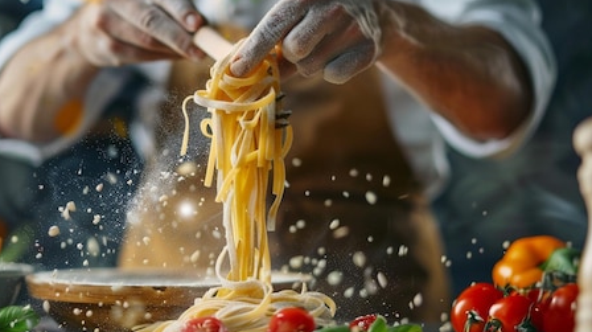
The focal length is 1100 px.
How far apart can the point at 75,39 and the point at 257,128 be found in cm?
140

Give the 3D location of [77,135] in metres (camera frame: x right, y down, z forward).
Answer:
(-0.77, -0.11, 3.85)

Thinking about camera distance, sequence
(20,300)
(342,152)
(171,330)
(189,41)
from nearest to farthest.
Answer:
1. (171,330)
2. (189,41)
3. (20,300)
4. (342,152)

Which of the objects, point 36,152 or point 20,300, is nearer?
point 20,300

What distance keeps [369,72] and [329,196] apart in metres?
0.47

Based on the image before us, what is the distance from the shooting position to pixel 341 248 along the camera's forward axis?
3.67 m

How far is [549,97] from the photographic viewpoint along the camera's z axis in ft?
13.0

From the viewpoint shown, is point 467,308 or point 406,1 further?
point 406,1

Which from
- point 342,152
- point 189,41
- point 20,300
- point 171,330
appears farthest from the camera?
point 342,152

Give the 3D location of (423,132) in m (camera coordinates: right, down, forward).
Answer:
(0.46, -0.12, 3.93)

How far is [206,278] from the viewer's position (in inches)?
97.7

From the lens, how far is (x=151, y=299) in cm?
217

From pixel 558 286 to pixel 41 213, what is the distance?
2455 mm

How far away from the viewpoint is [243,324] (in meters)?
2.08

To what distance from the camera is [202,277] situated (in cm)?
251

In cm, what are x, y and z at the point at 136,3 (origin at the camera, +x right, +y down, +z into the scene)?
(-38, -39, 265)

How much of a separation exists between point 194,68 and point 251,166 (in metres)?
1.54

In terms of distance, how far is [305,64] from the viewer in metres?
2.39

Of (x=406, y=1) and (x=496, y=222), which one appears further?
(x=496, y=222)

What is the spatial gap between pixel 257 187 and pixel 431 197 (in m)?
1.68

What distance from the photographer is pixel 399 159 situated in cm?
385

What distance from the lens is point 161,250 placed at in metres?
3.44

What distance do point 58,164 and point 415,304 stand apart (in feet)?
4.71
